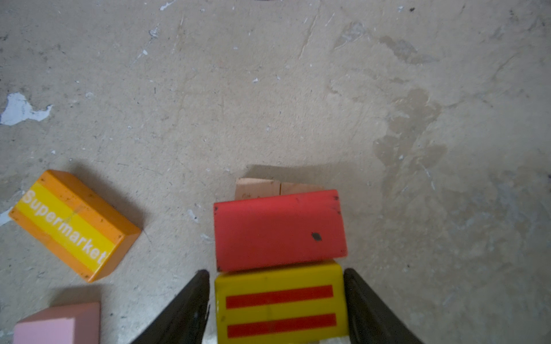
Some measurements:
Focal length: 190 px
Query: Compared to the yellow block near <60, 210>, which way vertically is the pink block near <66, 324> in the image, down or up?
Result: Down.
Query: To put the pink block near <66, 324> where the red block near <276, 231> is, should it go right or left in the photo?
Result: Right.
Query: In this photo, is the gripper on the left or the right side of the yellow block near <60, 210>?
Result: Right.
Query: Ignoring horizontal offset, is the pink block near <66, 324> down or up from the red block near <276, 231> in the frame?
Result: Down.
